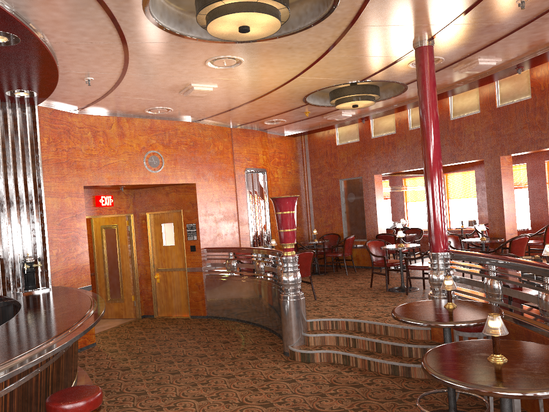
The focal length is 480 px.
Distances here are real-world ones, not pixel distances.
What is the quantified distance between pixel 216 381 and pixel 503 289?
3.14m

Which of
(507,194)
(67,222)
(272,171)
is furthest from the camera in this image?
(272,171)

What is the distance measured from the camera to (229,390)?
5.01 meters

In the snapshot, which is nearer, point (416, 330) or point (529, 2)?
point (529, 2)

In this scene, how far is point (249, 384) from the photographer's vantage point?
16.9ft

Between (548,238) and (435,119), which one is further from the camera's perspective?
(548,238)

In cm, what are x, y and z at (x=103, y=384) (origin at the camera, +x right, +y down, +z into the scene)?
(-198, 199, 551)

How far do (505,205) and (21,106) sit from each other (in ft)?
24.4

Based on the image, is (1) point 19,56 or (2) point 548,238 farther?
(2) point 548,238

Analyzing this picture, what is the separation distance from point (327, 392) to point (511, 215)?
488cm

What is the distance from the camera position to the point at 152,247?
9043 millimetres

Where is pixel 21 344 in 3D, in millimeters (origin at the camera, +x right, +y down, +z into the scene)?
(-1799, 937, 3376)

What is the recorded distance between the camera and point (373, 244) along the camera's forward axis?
8303mm

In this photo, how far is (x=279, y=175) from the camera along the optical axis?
10.8 m

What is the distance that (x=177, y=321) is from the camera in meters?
8.52

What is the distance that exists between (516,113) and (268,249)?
14.4 ft

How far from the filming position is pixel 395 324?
5.62m

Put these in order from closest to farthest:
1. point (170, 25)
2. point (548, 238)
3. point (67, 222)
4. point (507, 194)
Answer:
1. point (170, 25)
2. point (67, 222)
3. point (507, 194)
4. point (548, 238)

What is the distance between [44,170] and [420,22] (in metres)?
5.19

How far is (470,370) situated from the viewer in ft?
8.06

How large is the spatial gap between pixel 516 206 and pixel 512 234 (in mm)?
3242

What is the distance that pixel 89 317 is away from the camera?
4294mm

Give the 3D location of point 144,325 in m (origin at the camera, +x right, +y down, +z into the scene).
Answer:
(-2.29, 2.00, 8.38)
